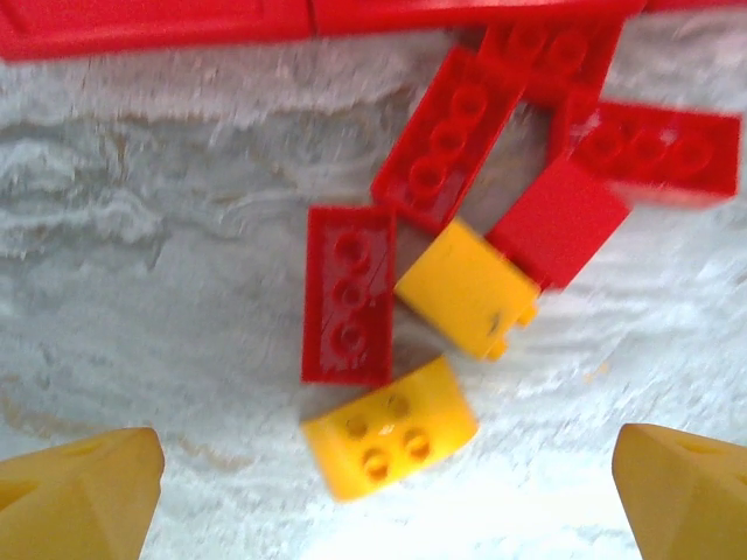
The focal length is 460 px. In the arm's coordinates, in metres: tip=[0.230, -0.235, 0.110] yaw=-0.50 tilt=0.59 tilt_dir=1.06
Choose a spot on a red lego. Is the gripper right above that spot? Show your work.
Red lego: pixel (351, 239)
Going straight down, the gripper lands at: (384, 408)
Offset right in the image ≈ -0.011 m
Offset up in the image ≈ 0.060 m
Image right, in the arm's axes = (cos(yaw), sin(yaw)) = (cos(-0.50), sin(-0.50)) = (0.878, -0.479)
Image up, in the arm's axes = (-sin(yaw), cos(yaw)) = (0.479, 0.878)
Move = offset right · image right + offset up · image up = -0.011 · (0.878, -0.479) + 0.060 · (0.479, 0.878) = (0.019, 0.058) m
New position = tip + move = (0.230, -0.235) + (0.019, 0.058) = (0.249, -0.177) m
Length of the move = √(0.019² + 0.058²) = 0.061 m
Lined up (within 0.02 m)? 0.061 ≥ 0.02, so no
